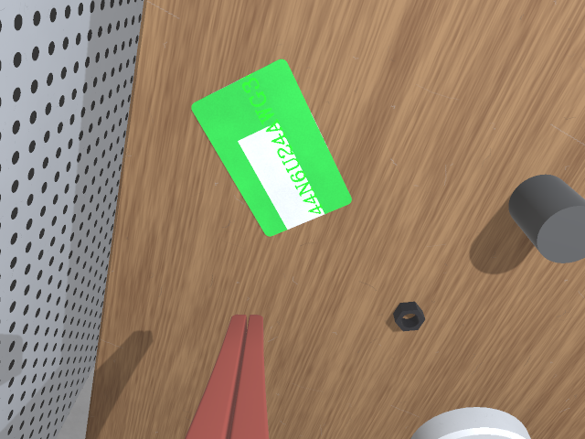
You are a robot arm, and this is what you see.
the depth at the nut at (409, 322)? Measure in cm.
30.1 centimetres
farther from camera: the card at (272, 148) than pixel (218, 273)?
nope
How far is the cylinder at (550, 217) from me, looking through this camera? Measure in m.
0.226 metres
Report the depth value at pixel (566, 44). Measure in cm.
22.5 centimetres
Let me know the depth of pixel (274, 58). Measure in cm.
23.1 centimetres
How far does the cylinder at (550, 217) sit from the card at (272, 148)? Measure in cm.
14.0 centimetres
